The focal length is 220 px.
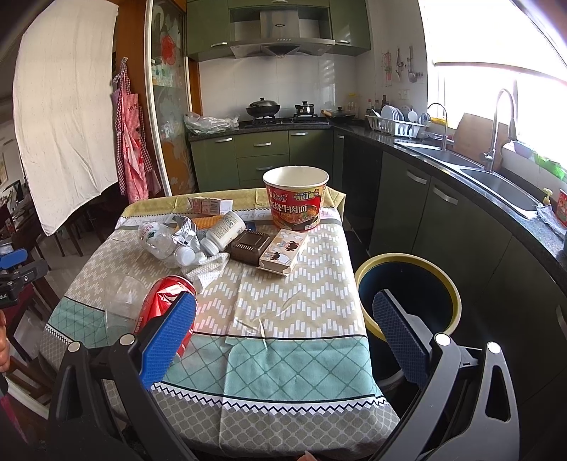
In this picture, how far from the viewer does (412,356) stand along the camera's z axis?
0.065 m

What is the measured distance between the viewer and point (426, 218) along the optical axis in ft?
2.332

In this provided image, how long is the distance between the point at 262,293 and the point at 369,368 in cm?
18.5

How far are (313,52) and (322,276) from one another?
7.616 feet

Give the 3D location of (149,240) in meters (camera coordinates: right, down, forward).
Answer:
(-0.252, 0.012, 0.363)

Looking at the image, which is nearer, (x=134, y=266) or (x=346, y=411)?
(x=346, y=411)

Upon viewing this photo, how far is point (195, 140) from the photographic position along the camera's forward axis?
66.82 inches

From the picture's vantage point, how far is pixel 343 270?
34.7 centimetres

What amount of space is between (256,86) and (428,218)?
2.072m

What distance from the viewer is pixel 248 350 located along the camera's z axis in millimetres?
237

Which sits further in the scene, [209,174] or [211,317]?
[209,174]

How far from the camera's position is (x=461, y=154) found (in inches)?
33.50

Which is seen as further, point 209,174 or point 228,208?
point 209,174

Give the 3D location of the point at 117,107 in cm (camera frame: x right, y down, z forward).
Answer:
(-107.2, -82.5, 93.8)

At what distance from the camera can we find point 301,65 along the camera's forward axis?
1.789 m

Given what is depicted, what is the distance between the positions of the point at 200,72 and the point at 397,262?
8.162 feet

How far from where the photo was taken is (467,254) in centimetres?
49.4

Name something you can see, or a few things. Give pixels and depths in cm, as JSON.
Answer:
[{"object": "table", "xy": [284, 362], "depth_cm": 22.3}, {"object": "whole trash bin", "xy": [408, 294], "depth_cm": 43.8}]
